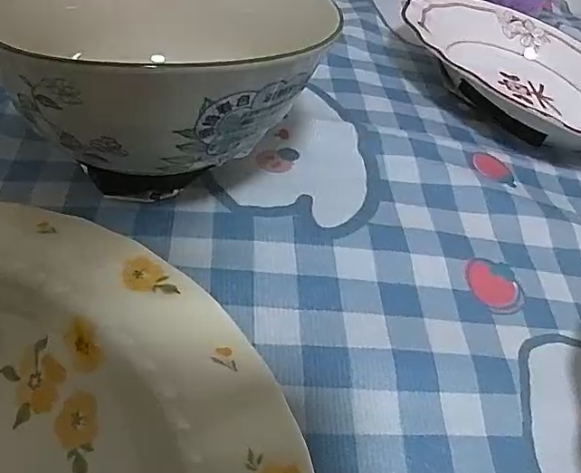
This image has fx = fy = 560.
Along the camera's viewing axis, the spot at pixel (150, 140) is 6.4 inches out.
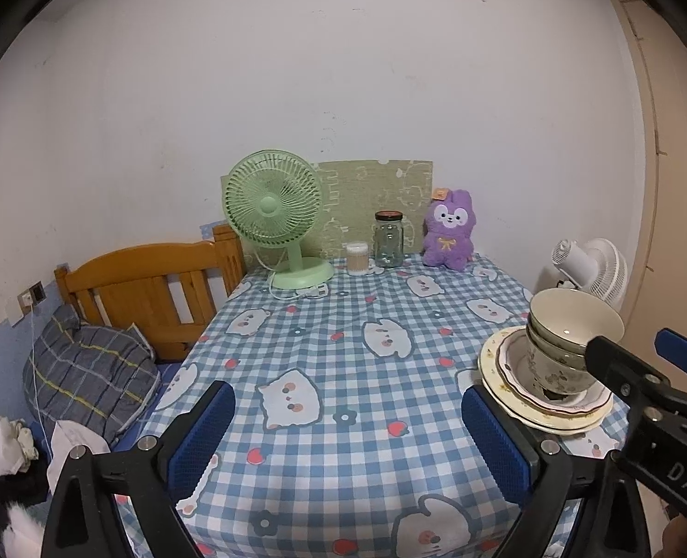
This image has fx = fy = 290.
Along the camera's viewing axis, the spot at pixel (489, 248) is 32.5 inches out.
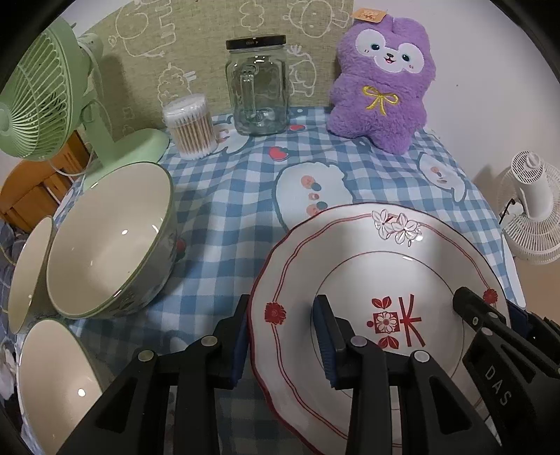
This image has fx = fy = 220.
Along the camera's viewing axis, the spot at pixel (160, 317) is 5.5 inches out.
